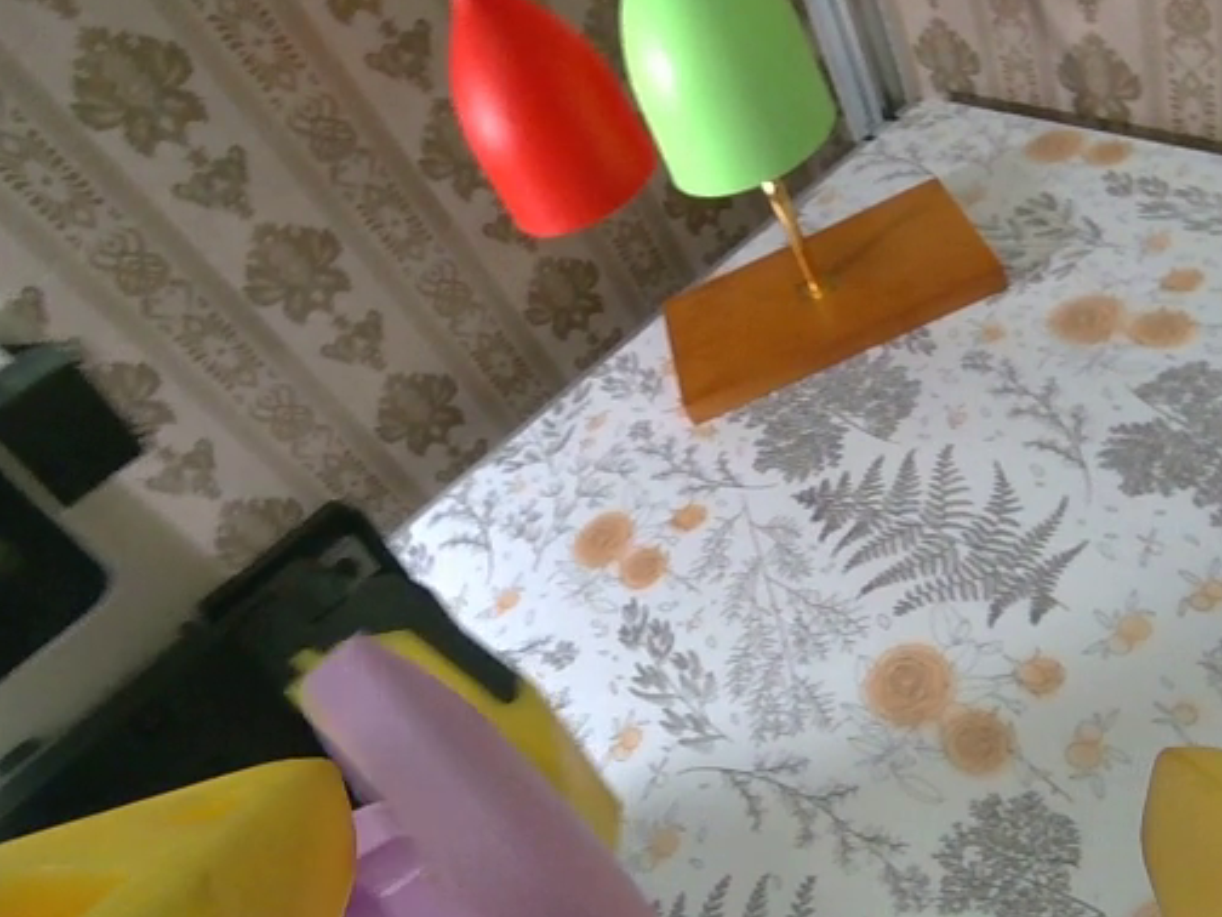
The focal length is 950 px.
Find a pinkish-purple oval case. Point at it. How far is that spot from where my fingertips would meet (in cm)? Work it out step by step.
Where the fingertips would meet: pixel (748, 801), depth ≈ 9.3 cm
Pinkish-purple oval case: pixel (544, 901), depth ≈ 11.2 cm
Ahead = object depth - fingertip depth = 11.2 - 9.3 = 1.9 cm
Right of the fingertips ≈ -2.4 cm
Down from the fingertips ≈ 1.9 cm
Distance = √(ahead² + right² + down²) = √(1.9² + (-2.4)² + 1.9²) = 3.6 cm
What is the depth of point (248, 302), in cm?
61.4
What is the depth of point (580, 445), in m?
0.64
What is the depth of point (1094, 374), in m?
0.50
